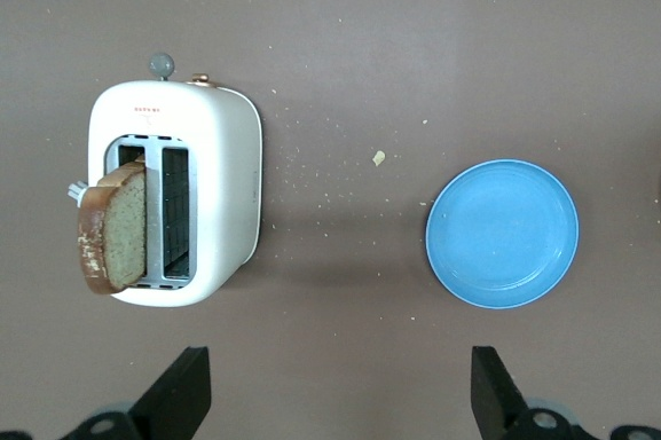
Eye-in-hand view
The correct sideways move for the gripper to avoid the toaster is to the right.
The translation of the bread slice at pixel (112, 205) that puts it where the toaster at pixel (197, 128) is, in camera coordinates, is 54 millimeters to the right, 70 millimeters up and 44 millimeters forward.
